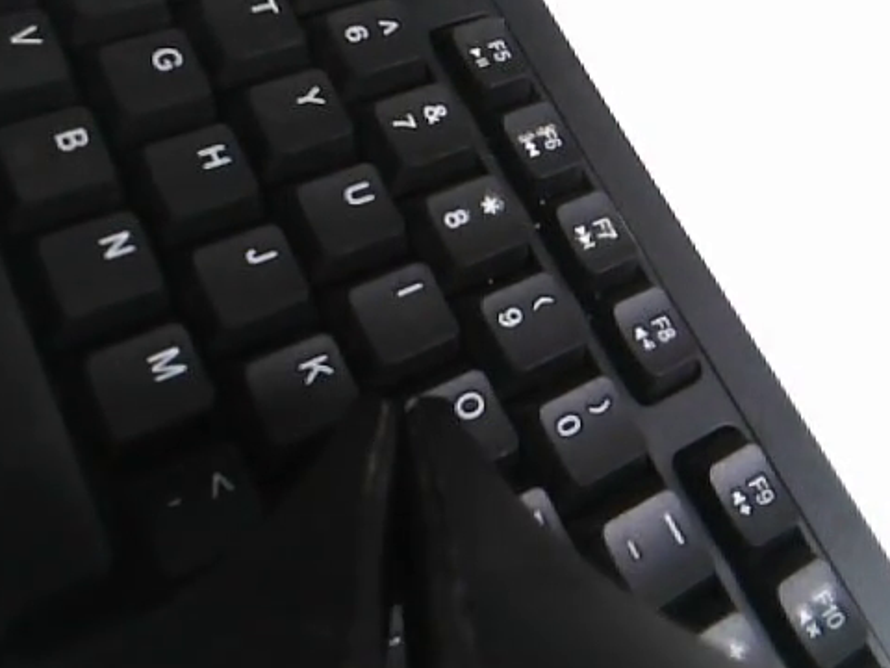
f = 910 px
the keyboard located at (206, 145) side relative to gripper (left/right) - Left
